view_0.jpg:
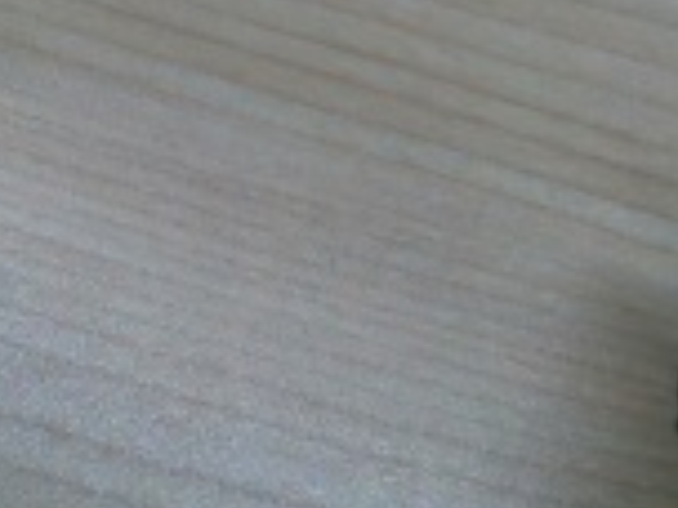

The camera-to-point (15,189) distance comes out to 10.1 centimeters.
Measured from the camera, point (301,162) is 10.8 centimeters away.
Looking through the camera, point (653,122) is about 11.8 centimeters away.
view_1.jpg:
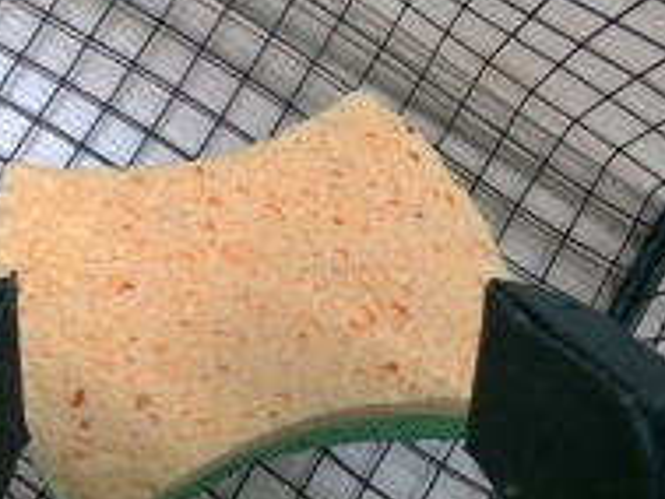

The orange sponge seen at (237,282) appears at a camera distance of 14.4 centimeters.
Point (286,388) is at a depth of 13.9 centimeters.
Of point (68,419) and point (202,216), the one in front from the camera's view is point (68,419).
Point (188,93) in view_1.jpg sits 19.5 centimeters from the camera.
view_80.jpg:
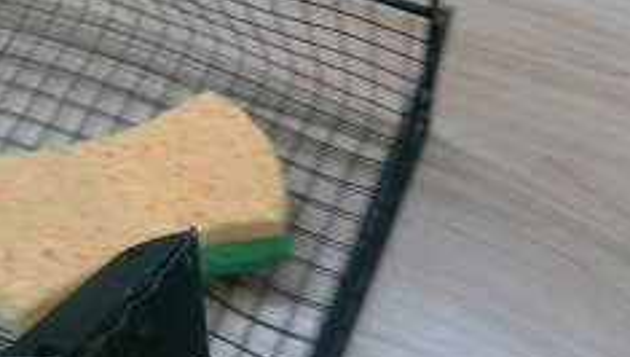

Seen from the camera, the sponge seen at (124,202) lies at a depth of 20.0 centimeters.
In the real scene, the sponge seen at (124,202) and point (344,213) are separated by 8.3 centimeters, point to point.
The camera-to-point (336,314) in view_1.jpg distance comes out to 15.0 centimeters.
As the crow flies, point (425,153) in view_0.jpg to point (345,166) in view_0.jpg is 0.9 centimeters.
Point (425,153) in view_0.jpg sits 11.2 centimeters from the camera.
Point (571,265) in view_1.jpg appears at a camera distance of 20.6 centimeters.
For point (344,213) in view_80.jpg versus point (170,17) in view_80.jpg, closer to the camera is point (344,213) in view_80.jpg.
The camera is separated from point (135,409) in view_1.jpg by 11.9 centimeters.
